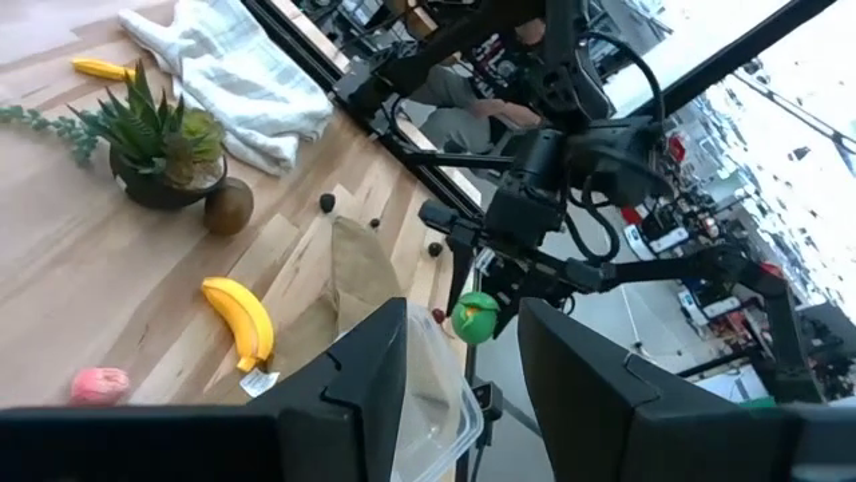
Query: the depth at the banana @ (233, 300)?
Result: 16.5 in.
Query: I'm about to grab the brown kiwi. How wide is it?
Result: Just about 2.4 in.
